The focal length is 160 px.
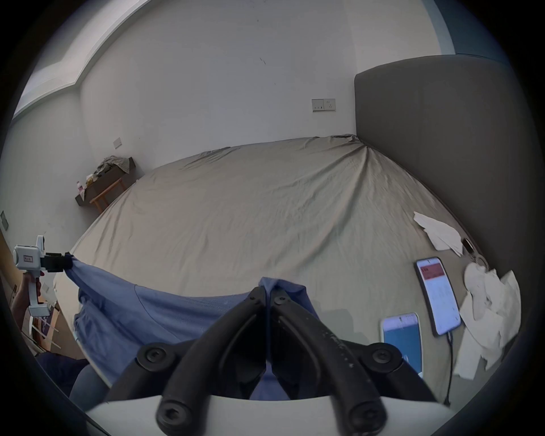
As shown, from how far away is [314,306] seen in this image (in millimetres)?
227

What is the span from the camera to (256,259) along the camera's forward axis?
321 millimetres

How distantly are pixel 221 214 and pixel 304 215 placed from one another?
24.2 centimetres

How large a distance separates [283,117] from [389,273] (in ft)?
3.892

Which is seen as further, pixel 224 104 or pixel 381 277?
pixel 224 104

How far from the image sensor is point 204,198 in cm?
57.0

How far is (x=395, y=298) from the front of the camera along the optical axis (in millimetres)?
199

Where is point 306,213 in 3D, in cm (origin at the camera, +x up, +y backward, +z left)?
(1.2, -40.8, -8.9)

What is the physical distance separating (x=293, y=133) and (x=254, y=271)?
1134mm

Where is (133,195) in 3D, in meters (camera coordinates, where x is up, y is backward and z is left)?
(0.163, -0.854, 0.982)

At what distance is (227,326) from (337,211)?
15.39 inches

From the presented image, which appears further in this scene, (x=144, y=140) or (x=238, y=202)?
(x=144, y=140)

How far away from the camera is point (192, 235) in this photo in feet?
1.354

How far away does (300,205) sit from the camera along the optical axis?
44.0cm

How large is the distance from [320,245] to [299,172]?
14.94 inches

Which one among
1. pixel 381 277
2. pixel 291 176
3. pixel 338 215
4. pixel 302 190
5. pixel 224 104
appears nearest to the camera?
pixel 381 277

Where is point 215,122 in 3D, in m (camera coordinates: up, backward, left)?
(0.773, -1.099, 0.455)

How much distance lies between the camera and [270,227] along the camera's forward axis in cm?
39.2

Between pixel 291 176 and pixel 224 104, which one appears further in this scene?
pixel 224 104

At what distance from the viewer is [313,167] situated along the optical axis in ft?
2.100

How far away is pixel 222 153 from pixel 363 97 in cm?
104.9

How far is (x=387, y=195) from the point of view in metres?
0.419

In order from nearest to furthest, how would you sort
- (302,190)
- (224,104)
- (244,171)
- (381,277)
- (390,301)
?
(390,301), (381,277), (302,190), (244,171), (224,104)
